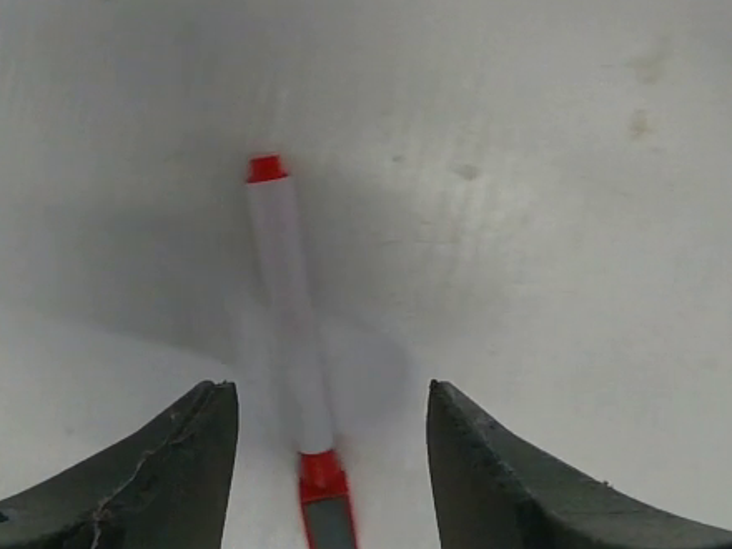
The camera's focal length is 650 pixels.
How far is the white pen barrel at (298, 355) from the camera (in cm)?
16.2
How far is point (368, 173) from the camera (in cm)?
15.2
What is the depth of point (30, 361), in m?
0.16
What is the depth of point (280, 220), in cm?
15.3
